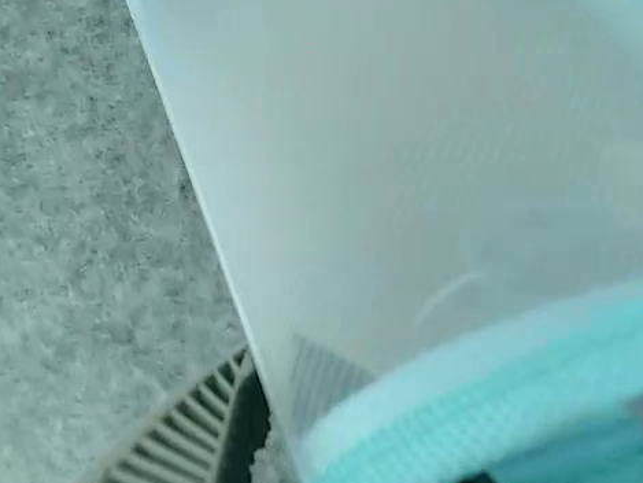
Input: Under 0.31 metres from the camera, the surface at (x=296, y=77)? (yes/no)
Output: yes
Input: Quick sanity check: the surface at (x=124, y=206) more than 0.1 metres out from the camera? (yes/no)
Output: yes
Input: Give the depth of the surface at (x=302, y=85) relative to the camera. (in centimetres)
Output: The camera is 16.5 centimetres from the surface at (x=302, y=85).
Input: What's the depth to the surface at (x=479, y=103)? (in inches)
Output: Maybe 6.4 inches.
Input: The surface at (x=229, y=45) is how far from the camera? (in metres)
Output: Somewhere near 0.171 metres.
